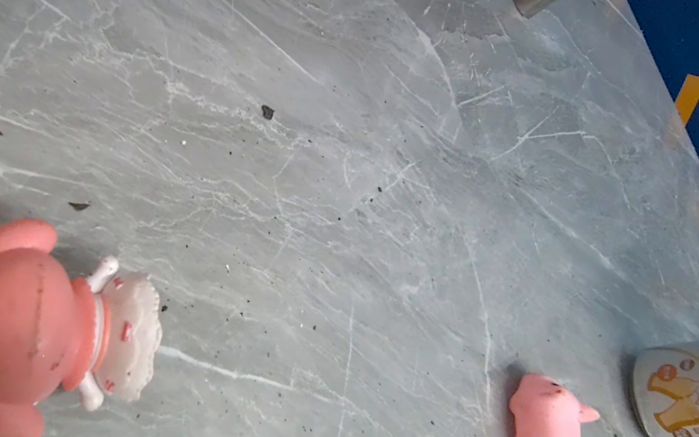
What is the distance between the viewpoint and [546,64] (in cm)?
45.9

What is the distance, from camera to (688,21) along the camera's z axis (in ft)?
2.22

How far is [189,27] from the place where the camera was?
0.23m

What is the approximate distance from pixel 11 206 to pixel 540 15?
0.44 metres

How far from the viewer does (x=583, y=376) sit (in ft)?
1.17

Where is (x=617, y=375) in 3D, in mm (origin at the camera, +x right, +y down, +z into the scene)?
(167, 96, 384)

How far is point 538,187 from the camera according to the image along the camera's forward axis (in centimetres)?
39.2

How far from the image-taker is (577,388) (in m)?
0.35

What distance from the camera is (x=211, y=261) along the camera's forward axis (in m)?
0.20

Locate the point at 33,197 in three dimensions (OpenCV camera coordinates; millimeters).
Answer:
(-110, -7, 165)

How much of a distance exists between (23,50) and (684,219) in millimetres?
550

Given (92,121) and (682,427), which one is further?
(682,427)

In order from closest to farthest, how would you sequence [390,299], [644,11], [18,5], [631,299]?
[18,5], [390,299], [631,299], [644,11]

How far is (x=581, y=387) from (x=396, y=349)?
0.15m

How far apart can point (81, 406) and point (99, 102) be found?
0.11 meters

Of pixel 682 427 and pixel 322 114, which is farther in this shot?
pixel 682 427

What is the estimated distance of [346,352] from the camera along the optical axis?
0.782 ft

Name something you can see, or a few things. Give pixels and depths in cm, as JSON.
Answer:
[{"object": "pink-white figurine", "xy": [16, 334], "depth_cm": 12.1}]
